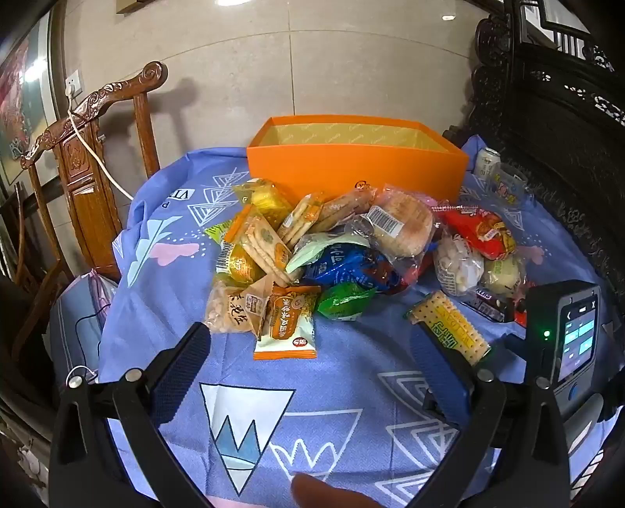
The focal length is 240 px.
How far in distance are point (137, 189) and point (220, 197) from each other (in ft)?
1.379

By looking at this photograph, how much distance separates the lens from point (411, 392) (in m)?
0.174

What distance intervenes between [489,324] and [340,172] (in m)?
0.277

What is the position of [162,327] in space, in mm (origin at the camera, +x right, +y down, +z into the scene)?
(-167, 80, 228)

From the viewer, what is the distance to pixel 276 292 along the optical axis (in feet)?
0.811

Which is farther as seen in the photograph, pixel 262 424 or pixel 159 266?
pixel 159 266

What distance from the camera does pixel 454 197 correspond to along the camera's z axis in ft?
1.093

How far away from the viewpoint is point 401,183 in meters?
0.328

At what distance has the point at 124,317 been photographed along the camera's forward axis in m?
0.235

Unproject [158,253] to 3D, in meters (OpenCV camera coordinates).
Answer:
(-0.232, -0.006, 0.318)

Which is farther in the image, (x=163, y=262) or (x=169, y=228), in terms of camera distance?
(x=169, y=228)

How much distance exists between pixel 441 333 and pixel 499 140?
0.576 metres

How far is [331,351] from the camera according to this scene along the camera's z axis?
21.3 cm

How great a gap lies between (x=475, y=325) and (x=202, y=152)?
0.645m

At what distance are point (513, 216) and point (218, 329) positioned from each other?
568 millimetres

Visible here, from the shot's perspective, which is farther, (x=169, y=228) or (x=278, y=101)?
(x=278, y=101)

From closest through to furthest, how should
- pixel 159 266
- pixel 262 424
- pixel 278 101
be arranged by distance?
1. pixel 262 424
2. pixel 159 266
3. pixel 278 101

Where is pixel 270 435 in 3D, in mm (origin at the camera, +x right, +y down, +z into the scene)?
(-32, 146, 155)

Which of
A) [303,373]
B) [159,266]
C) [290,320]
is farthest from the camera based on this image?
[159,266]

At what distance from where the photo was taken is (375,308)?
24.5 cm

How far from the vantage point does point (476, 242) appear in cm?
20.2

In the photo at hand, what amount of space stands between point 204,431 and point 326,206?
256 mm

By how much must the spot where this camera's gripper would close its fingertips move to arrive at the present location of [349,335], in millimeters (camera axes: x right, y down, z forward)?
(39, 41, 91)

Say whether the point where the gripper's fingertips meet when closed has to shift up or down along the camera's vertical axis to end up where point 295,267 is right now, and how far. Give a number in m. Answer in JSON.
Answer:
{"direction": "up", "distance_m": 0.025}

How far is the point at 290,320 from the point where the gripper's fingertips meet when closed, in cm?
10.1

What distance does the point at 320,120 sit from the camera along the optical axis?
0.459 metres

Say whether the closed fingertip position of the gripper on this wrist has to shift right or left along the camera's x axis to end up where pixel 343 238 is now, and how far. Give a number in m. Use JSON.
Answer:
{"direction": "right", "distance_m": 0.033}
